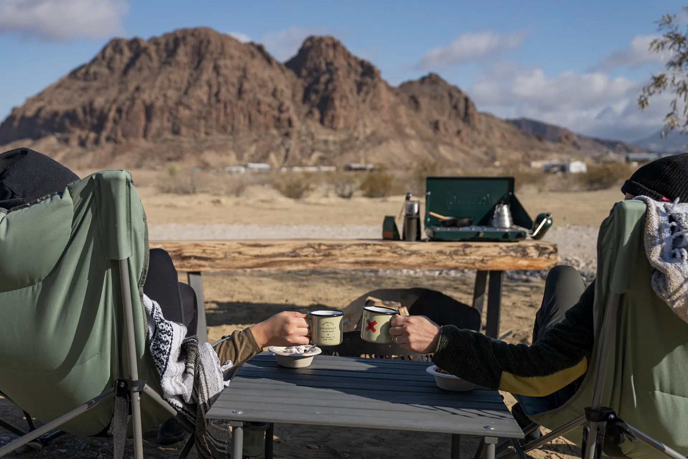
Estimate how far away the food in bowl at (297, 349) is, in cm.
190.3
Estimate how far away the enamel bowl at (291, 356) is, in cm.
184.1
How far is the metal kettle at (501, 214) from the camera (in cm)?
428.1
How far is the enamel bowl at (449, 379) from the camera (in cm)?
165.8
